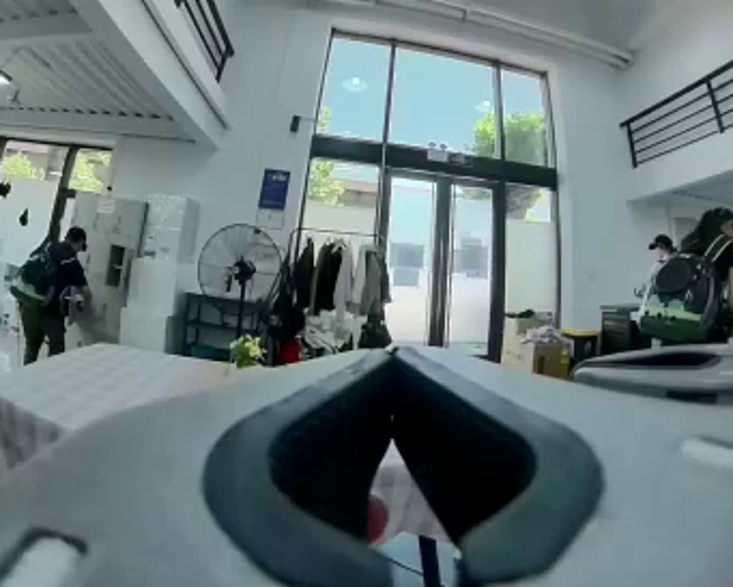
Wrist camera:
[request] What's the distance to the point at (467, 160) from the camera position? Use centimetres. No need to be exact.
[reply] Depth: 383 centimetres.
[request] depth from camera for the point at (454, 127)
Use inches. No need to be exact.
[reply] That's 151 inches.
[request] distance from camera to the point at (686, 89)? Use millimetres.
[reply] Around 2481 millimetres.
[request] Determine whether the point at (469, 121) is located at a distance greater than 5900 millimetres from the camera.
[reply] no
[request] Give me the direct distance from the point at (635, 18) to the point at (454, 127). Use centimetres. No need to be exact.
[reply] About 375 centimetres.
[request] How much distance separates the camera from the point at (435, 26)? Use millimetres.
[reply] Approximately 3382 millimetres.
